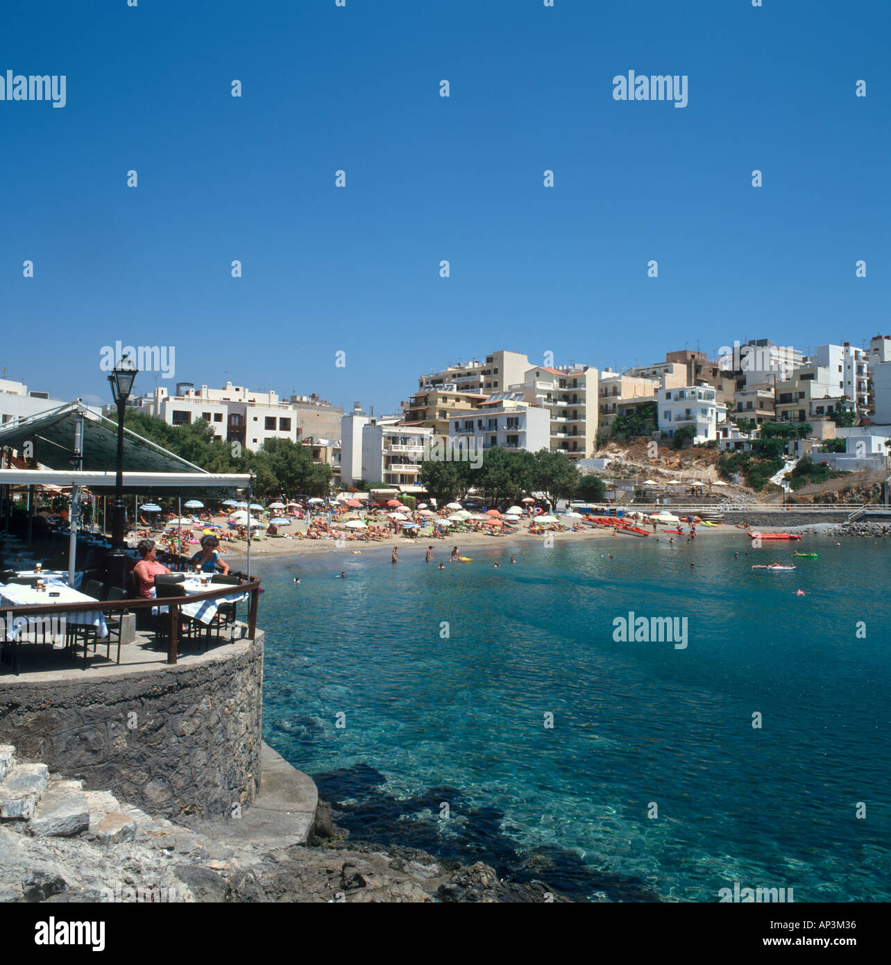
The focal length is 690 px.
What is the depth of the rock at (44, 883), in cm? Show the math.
Edges: (21, 885), (67, 885)
True span ≈ 36.1 cm
Apparent span = 67 − 21 = 46 px
Depth = focal length × true span ÷ apparent span = 690 × 36.1 ÷ 46 = 541.5 cm
